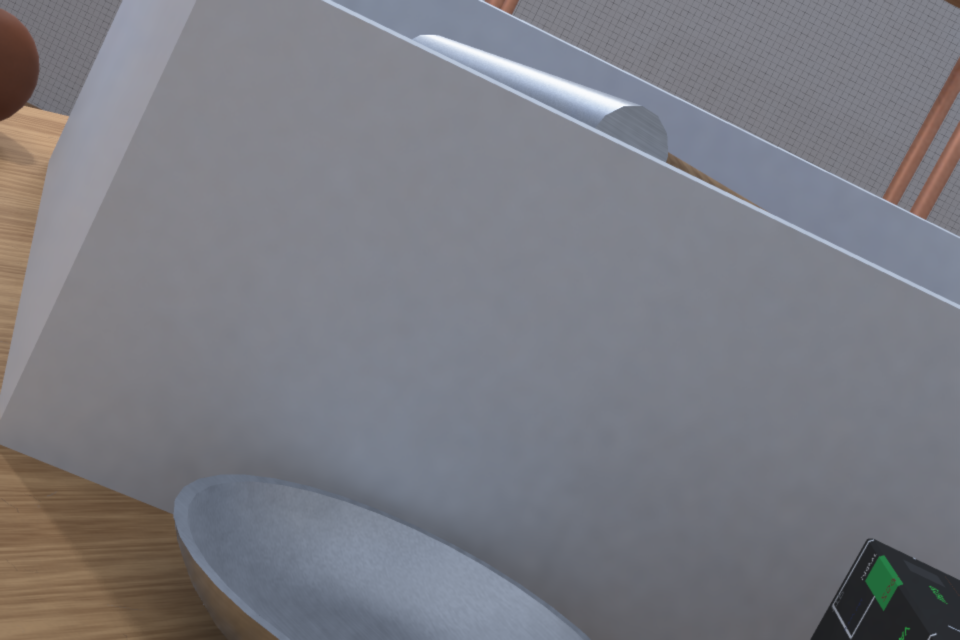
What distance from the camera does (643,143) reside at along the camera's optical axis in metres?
0.543

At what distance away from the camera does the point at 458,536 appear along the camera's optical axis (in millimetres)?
482

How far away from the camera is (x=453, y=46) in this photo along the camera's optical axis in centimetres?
60.9

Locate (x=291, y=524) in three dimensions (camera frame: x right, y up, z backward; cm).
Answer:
(-4.2, -4.5, -45.6)

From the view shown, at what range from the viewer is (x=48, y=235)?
0.568 metres

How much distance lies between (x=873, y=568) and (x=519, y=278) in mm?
103

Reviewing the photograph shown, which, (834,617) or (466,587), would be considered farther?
(466,587)

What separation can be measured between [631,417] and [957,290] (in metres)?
0.356

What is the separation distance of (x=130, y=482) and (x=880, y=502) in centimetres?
17.9

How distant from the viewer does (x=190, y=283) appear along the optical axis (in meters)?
0.455

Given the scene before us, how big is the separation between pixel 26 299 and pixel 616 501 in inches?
6.66

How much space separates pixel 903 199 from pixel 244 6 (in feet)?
12.455

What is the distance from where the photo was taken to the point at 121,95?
53.0 cm

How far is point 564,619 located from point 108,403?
11.3cm

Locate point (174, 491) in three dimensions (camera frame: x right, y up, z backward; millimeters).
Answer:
(-69, -39, -468)

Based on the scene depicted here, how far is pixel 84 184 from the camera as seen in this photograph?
520 millimetres

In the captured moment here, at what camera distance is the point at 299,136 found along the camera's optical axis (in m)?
0.449

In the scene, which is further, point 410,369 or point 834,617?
point 410,369

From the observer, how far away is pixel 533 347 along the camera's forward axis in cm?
47.2

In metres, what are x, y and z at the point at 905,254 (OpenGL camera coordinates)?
(0.164, 0.025, -0.793)
